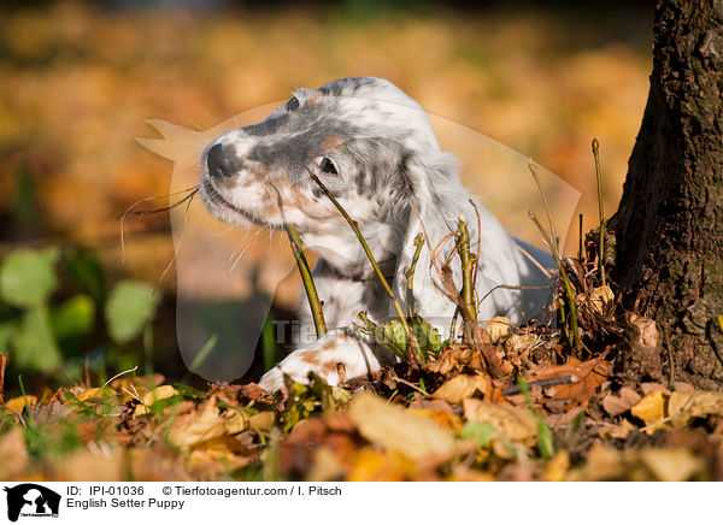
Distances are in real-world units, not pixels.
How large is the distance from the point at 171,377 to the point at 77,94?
432 centimetres

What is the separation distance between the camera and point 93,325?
13.8 feet

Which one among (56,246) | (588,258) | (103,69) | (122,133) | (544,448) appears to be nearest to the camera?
(544,448)

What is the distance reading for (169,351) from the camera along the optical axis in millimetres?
4328

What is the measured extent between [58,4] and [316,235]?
808 cm

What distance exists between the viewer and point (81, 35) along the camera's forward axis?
809cm

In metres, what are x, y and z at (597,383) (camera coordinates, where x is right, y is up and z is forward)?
(0.75, -0.39, 2.11)

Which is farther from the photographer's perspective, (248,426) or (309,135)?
(309,135)

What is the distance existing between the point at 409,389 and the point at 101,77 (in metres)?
6.16

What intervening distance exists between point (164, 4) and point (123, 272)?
5.22 meters

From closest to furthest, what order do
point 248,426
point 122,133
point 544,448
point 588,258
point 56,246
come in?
1. point 544,448
2. point 248,426
3. point 588,258
4. point 56,246
5. point 122,133

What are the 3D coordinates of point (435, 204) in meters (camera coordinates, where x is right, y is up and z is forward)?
(0.29, 0.23, 2.56)

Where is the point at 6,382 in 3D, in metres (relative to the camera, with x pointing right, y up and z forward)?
(-2.12, -0.71, 3.94)

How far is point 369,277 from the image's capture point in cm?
277

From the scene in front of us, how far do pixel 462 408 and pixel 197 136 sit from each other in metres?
1.57

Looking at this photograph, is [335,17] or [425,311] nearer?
[425,311]

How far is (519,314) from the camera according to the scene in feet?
8.74

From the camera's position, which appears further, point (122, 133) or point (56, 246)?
point (122, 133)

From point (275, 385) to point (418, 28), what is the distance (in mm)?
6025

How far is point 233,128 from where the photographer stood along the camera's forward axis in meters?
2.80

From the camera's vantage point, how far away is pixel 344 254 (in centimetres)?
270

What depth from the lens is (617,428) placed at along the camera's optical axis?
191 centimetres

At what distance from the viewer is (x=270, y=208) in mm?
2533
